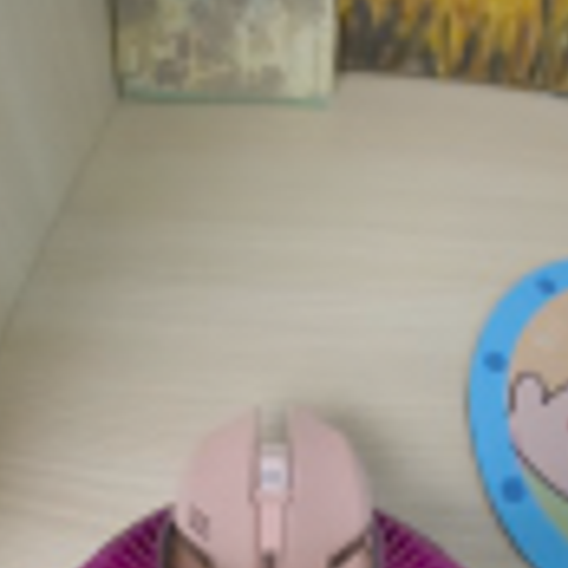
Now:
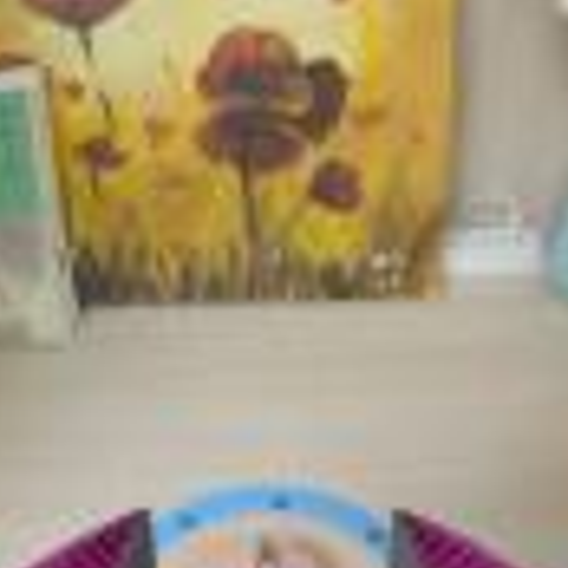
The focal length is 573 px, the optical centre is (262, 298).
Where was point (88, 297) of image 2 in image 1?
[348, 57]
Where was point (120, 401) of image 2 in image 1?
[420, 161]
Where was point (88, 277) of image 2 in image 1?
[354, 33]
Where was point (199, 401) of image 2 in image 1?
[510, 169]
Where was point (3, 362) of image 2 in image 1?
[246, 118]
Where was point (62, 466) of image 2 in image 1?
[369, 224]
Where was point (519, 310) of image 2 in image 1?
out of view
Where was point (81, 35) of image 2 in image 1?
out of view
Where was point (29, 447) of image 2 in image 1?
[315, 202]
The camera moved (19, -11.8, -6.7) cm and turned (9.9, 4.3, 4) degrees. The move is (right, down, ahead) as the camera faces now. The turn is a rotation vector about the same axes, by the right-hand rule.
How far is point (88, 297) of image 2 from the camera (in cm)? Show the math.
Same point in image 1: (348, 57)
Lens distortion: too large to triangulate
Estimated depth ≈ 52.6 cm
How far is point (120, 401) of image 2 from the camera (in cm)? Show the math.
Same point in image 1: (420, 161)
Lens distortion: too large to triangulate
Estimated depth ≈ 45.4 cm
